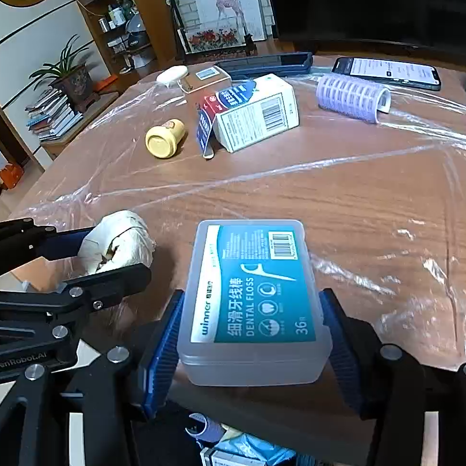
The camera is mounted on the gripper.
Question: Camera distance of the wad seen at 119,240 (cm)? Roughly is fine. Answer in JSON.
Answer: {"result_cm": 16}

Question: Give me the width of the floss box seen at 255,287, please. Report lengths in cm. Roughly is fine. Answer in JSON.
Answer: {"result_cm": 5}

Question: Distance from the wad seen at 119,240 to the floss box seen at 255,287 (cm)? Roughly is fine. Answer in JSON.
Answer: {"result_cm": 9}

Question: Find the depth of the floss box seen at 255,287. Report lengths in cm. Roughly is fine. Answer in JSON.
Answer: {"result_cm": 11}

